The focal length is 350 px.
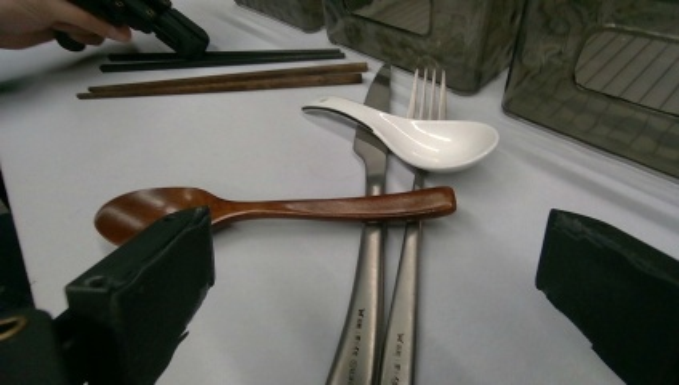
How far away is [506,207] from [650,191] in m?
0.07

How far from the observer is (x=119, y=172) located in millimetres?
228

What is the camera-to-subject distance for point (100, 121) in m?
0.28

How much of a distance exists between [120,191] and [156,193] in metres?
0.05

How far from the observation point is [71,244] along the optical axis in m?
0.19

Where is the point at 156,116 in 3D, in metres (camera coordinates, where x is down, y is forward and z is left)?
(-0.059, 0.267, 0.141)

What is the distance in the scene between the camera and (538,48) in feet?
0.58

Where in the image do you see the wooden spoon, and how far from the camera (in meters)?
(265, 210), 0.167 meters

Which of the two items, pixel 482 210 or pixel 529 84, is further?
pixel 529 84

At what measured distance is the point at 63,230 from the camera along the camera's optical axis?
0.20 metres

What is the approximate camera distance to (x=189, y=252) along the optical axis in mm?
72

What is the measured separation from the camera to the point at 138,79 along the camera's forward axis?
0.31 m

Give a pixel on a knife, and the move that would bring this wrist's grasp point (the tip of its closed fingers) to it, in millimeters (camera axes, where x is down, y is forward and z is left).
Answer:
[369, 233], offset (12, 50, -5)

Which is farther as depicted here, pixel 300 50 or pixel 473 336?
pixel 300 50

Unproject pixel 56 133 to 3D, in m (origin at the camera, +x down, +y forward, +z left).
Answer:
(-0.046, 0.272, 0.222)

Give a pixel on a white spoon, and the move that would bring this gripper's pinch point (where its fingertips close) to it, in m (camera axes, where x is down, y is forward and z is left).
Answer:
[425,138], offset (-0.036, 0.076, -0.038)

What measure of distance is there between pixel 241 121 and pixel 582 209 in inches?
8.26

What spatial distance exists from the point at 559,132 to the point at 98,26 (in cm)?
35.1

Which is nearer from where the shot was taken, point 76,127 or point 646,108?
point 646,108

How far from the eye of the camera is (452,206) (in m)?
0.15
